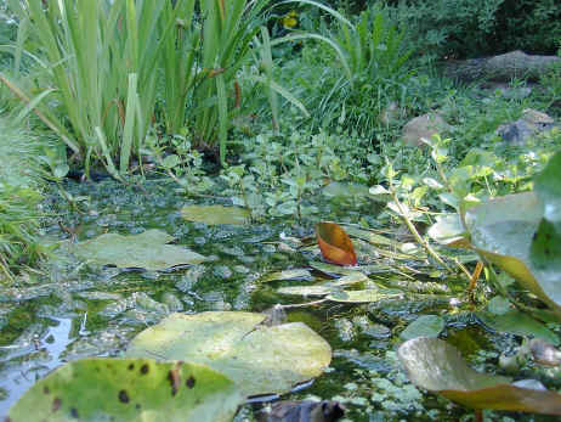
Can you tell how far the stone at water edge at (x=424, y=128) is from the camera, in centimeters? Approx. 283.9 centimeters.
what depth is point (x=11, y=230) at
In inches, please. Approx. 63.0 inches.
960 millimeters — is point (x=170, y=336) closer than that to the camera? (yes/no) No.
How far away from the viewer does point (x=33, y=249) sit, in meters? Approx. 1.612 meters.
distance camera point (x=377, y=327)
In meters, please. Approx. 1.512 meters.
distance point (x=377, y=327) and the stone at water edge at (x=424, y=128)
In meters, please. Approx. 1.450 meters.
